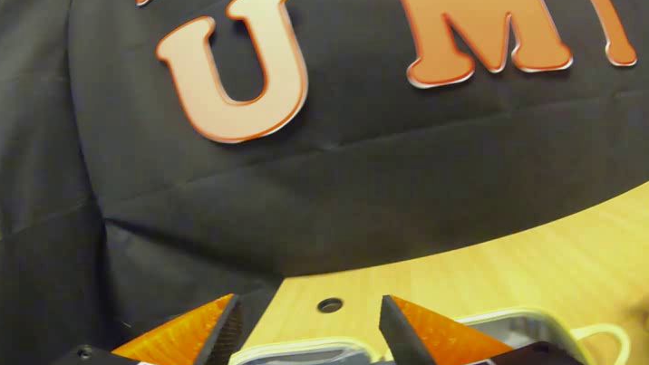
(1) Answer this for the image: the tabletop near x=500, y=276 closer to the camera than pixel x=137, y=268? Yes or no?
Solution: yes
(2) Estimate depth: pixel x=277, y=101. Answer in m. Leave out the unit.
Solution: 0.525
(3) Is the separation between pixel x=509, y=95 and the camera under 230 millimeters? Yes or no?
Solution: no
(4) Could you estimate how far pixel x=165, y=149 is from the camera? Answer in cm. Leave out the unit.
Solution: 59.3
